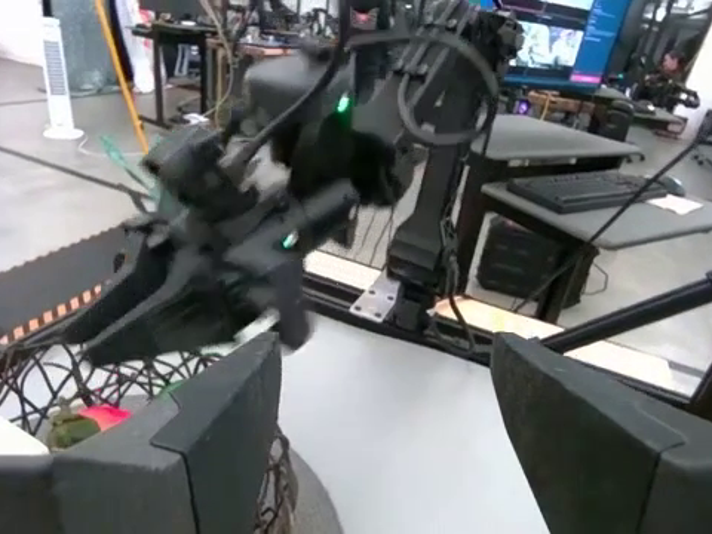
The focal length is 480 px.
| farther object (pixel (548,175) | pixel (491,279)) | pixel (491,279) |
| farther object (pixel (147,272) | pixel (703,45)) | pixel (703,45) |
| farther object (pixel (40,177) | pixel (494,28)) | pixel (40,177) |
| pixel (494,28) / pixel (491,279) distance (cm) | 187 |
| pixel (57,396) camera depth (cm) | 42 |
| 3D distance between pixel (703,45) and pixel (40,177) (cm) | 570 |
